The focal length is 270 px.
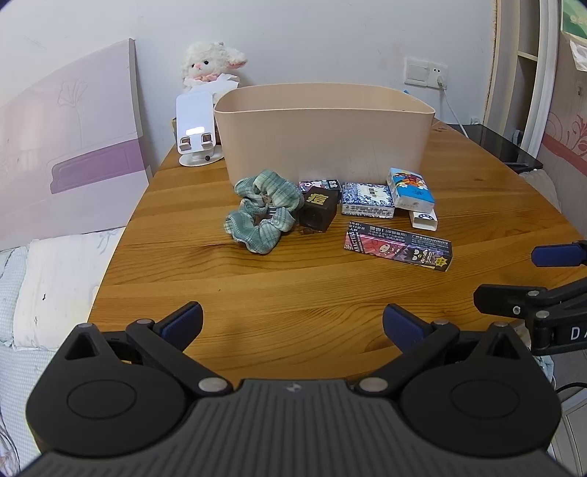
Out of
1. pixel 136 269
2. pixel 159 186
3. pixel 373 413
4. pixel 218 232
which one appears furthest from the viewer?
pixel 159 186

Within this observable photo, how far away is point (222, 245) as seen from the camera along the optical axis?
296mm

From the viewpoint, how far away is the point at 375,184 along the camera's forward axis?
1.192ft

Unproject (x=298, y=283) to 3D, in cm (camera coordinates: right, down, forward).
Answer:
(0.4, 4.2, 25.4)

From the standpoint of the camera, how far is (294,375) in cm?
18.4

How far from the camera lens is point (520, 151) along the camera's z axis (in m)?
0.658

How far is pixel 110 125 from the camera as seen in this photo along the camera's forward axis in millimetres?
579

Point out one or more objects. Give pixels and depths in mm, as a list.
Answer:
- long dark carton (398, 246): 256 mm
- blue tissue pack (410, 187): 304 mm
- beige bin (327, 136): 308 mm
- green scrunchie (259, 215): 301 mm
- white box (425, 218): 299 mm
- blue-white patterned box (368, 200): 317 mm

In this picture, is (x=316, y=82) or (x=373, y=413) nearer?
(x=373, y=413)

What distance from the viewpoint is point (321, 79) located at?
69.9cm

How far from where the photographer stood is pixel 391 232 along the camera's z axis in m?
0.269

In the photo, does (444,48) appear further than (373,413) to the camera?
Yes

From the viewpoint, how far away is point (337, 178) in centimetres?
35.2

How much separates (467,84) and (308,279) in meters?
0.983

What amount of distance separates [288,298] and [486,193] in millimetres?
383

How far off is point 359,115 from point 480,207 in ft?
0.777

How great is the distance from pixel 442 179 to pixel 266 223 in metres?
0.315

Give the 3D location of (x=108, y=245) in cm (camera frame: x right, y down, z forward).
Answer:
(-55.4, 2.1, 68.3)
